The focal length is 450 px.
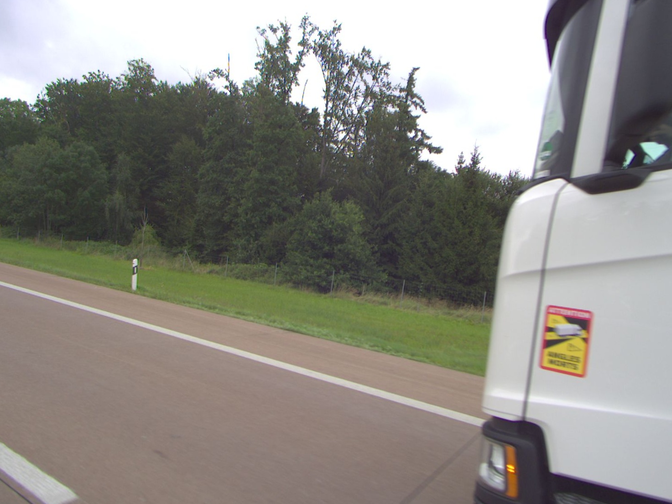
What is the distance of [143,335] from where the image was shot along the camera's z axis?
24.8ft

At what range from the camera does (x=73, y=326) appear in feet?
24.6

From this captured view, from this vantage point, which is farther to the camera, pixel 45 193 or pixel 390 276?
pixel 45 193

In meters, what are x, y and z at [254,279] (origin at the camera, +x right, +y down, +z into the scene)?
(-6.98, 2.28, 39.17)

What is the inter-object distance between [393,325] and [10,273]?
1367cm

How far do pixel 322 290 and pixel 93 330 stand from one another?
29.3 meters

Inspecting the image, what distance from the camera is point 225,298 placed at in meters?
21.4

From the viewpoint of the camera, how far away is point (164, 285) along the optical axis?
24.7 m

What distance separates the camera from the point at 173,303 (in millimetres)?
12310

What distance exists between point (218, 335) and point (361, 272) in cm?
2916

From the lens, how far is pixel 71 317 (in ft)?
27.3

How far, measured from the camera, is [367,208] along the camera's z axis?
4427cm

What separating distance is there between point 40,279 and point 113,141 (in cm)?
6373

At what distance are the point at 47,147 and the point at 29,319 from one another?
62.9 metres

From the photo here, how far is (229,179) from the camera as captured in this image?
5176 centimetres

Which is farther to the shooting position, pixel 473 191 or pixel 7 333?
pixel 473 191

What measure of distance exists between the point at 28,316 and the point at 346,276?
28622mm

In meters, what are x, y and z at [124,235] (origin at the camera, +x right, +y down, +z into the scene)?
(-28.53, -2.08, 61.66)

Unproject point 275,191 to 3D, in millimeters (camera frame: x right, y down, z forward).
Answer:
(-6379, -6174, 48528)

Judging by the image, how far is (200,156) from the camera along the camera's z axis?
64.8 meters

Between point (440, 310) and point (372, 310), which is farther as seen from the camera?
point (440, 310)

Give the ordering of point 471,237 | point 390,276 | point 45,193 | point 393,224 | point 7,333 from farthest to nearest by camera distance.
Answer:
point 45,193
point 393,224
point 390,276
point 471,237
point 7,333

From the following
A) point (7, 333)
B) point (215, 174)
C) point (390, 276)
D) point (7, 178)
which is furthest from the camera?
point (7, 178)
